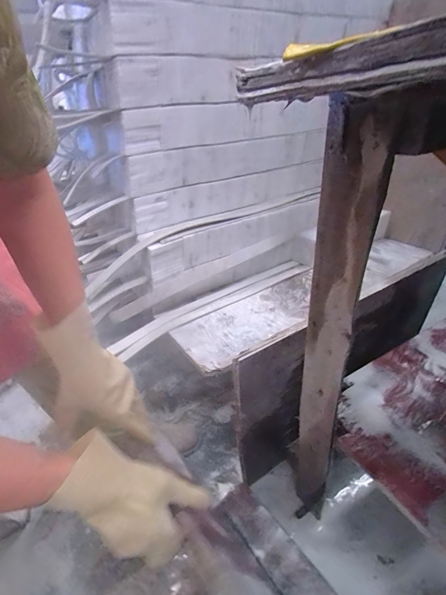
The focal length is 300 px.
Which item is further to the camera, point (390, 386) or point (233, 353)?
point (233, 353)

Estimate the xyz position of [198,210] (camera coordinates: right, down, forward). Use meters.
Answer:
(-0.080, -0.280, 0.978)

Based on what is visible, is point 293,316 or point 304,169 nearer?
point 293,316

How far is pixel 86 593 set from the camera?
0.58 metres

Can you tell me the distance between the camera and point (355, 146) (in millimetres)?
276

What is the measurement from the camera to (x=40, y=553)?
0.64 metres

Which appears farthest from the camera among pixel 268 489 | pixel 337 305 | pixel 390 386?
pixel 268 489

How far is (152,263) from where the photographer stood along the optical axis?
2.779 feet

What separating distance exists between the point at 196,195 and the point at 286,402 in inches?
26.30

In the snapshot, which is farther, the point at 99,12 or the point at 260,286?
the point at 260,286

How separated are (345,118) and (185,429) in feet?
2.61

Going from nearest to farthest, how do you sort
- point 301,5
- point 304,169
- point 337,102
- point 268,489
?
1. point 337,102
2. point 268,489
3. point 301,5
4. point 304,169

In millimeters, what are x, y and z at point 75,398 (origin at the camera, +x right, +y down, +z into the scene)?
(-163, 111, 335)

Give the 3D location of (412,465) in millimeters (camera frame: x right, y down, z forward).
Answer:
(264, 234, 421)

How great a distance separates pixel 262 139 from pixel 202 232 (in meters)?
0.39

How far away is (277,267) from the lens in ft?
3.75

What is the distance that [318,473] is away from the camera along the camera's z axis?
0.54m

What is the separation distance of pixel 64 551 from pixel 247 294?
2.510ft

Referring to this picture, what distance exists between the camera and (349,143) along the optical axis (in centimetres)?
28.0

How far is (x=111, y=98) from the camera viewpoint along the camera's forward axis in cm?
77.1

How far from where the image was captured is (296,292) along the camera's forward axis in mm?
971

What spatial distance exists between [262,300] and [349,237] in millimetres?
636

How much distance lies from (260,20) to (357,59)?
2.891ft
